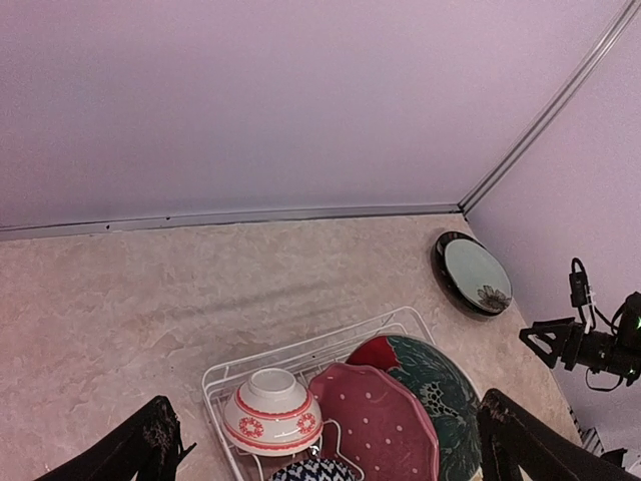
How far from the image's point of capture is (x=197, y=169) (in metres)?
0.509

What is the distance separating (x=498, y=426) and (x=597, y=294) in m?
0.843

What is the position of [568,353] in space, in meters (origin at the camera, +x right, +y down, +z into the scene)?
(0.365, 0.165, 0.417)

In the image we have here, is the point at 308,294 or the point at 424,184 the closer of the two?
the point at 308,294

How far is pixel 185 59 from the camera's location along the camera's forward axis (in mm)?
355

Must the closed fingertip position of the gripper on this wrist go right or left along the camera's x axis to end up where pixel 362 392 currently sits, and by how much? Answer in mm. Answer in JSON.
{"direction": "right", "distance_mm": 43}

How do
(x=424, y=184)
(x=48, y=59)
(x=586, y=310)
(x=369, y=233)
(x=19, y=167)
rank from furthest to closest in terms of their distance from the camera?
(x=424, y=184), (x=369, y=233), (x=586, y=310), (x=19, y=167), (x=48, y=59)

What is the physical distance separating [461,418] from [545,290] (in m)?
0.643

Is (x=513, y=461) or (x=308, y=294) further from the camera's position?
(x=308, y=294)

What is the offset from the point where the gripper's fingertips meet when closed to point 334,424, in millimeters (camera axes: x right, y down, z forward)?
(13, 163, 282)

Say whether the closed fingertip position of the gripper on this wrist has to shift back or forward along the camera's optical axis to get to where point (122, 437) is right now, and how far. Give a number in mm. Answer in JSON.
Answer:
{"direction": "back", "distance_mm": 26}

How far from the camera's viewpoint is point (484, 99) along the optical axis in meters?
0.614

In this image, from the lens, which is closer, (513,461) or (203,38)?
(513,461)

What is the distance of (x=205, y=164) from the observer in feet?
1.667

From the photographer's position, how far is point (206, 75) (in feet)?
1.263

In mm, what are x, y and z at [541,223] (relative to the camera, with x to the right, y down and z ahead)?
(563, -44, 788)

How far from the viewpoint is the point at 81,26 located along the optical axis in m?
0.261

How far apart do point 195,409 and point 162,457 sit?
0.359 meters

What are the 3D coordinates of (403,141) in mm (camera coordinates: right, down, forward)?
(155, -189, 644)

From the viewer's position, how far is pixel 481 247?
2.689 feet

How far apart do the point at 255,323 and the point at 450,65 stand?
512 mm

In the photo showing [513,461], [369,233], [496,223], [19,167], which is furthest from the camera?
[496,223]

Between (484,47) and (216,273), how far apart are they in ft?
1.890

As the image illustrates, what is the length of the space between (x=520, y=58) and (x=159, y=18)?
0.615 meters

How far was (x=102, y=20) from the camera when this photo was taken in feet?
0.882

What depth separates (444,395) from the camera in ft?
1.111

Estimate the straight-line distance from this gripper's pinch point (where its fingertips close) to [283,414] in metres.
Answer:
0.258
